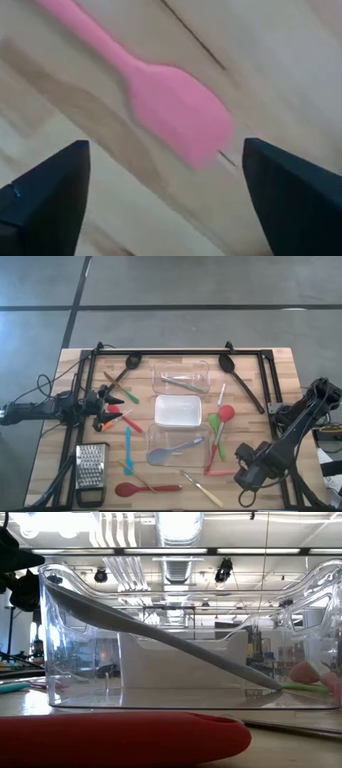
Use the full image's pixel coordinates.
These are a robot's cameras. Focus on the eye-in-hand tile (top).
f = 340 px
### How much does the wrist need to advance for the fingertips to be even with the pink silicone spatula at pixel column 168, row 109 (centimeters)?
8.3 cm

